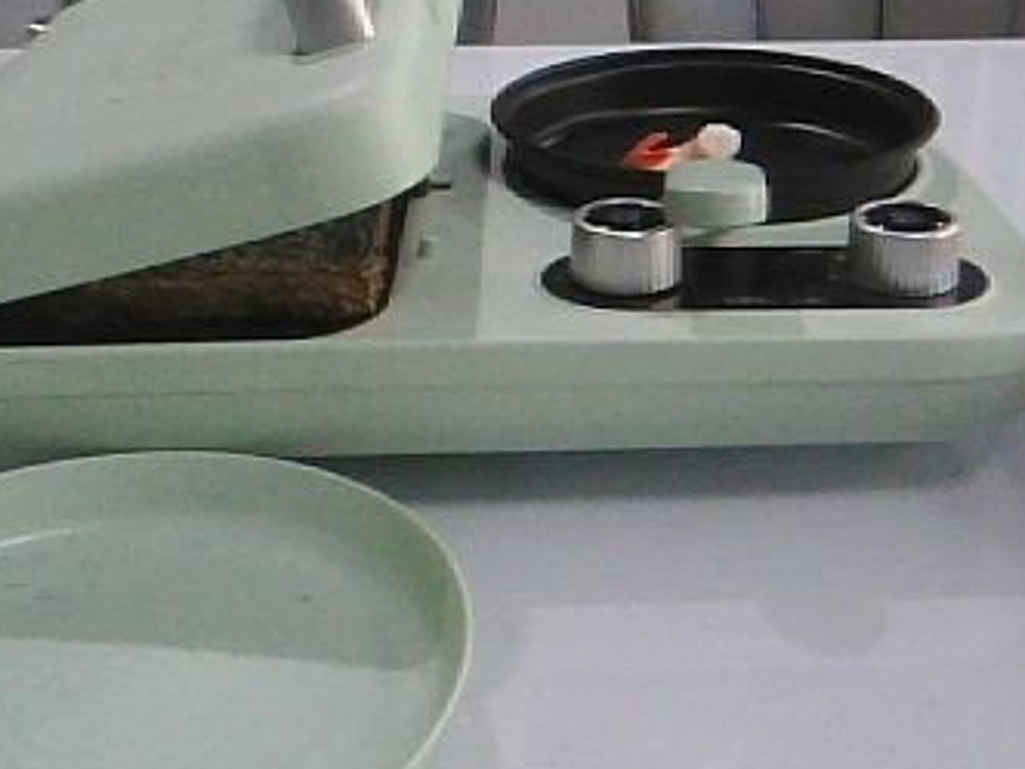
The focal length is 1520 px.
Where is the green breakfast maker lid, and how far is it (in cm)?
(189, 125), 40.6 cm
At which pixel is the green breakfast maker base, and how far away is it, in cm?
(489, 344), 42.7 cm
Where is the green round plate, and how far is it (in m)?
(75, 724), 0.353 m
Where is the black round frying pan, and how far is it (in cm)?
(832, 137), 61.2 cm
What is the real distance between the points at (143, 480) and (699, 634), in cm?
16.3
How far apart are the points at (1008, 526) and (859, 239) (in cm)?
9.5
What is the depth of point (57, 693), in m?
0.364
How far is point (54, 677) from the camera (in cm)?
37.0
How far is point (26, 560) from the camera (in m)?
0.421
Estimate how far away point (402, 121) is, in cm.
40.9
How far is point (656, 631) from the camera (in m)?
0.402
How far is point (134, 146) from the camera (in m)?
0.407
